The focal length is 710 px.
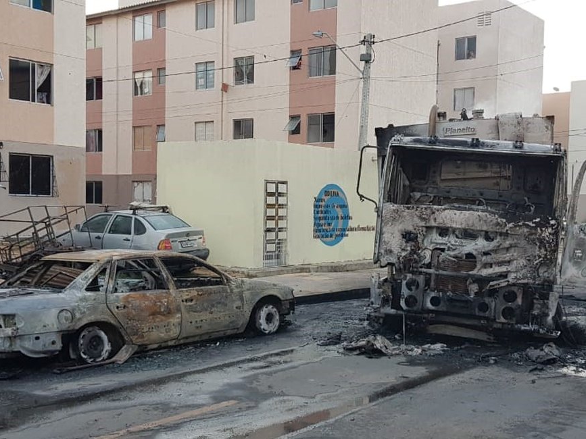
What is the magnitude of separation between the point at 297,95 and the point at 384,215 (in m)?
24.4

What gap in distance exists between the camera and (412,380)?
7.37 metres

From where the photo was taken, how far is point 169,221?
15827 mm

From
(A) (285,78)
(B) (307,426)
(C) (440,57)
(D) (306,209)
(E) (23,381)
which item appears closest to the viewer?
(B) (307,426)

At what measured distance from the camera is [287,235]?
17.8 m

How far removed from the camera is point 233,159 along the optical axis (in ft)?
56.6

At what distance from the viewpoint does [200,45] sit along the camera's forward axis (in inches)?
1405

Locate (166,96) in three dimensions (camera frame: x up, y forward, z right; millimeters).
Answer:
(6451, 37473, -6646)

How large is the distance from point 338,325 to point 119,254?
3.83 m

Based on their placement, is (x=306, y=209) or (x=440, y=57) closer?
(x=306, y=209)

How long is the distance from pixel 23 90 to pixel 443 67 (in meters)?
28.5

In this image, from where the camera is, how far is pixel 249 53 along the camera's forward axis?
112ft

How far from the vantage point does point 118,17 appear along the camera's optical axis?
38706 mm

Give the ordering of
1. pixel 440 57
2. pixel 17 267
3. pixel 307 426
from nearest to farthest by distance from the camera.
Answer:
1. pixel 307 426
2. pixel 17 267
3. pixel 440 57

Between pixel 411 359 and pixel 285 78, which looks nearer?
pixel 411 359

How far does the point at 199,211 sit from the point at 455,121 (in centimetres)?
857

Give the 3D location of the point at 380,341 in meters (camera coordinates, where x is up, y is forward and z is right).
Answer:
(-1.51, 8.81, 1.08)

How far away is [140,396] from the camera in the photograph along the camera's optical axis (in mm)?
6695

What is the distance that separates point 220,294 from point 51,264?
2.14 meters

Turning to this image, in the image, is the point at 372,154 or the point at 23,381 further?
the point at 372,154

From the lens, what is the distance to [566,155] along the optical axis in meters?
9.14

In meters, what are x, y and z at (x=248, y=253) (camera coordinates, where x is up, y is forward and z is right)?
(-0.82, 17.04, -1.07)

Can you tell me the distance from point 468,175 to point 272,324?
11.4 ft
